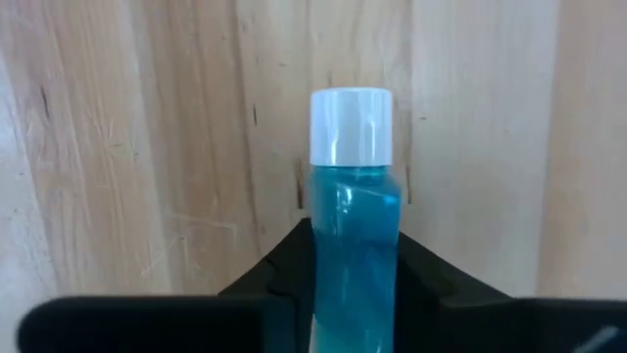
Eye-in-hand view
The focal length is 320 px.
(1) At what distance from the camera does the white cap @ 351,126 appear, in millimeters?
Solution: 88 millimeters
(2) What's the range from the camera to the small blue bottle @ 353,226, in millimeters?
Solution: 84 millimeters
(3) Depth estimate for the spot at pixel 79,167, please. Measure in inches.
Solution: 4.2 inches
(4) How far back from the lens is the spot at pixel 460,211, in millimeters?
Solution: 105 millimeters
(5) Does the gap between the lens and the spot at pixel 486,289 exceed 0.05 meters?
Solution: yes
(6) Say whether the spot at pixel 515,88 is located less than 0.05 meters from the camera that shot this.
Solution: no
